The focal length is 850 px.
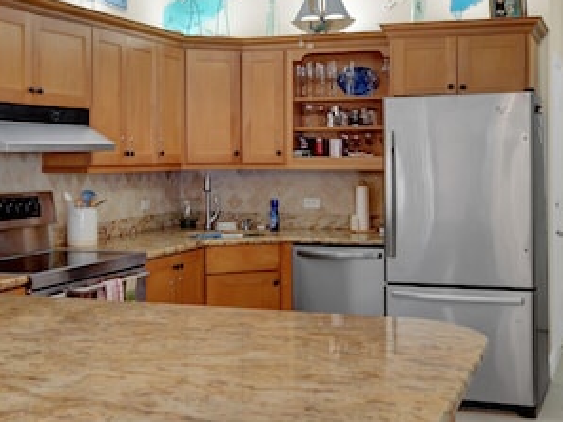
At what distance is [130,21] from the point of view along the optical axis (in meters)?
4.86

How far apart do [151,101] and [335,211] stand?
1.54 m

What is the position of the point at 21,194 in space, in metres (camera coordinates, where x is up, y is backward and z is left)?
(0.09, -4.41, 1.37)

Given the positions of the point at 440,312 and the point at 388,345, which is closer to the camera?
the point at 388,345

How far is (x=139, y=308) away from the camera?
2.57m

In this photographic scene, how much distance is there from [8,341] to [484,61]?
11.6 feet

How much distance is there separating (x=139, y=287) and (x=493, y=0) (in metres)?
2.68

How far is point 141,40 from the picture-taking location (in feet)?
16.6

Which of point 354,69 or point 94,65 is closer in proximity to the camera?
point 94,65

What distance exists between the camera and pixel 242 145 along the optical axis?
5.70 metres

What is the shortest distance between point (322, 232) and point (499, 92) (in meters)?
1.52

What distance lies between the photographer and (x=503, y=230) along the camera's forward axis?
4743mm

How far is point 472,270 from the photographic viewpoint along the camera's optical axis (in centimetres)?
482

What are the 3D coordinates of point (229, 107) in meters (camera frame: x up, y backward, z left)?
(0.70, -5.67, 0.36)

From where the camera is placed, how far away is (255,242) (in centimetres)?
534

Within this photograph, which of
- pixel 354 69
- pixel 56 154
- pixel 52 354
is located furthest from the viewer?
pixel 354 69

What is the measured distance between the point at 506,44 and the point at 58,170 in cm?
263

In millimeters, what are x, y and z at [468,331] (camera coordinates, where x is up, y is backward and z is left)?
(-318, -2288, -495)

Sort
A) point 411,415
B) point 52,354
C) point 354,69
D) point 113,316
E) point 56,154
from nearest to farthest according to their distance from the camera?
point 411,415
point 52,354
point 113,316
point 56,154
point 354,69

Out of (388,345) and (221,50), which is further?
(221,50)

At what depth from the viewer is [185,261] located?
4996mm

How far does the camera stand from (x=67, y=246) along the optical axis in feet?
15.7

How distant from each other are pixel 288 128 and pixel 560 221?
2231 mm
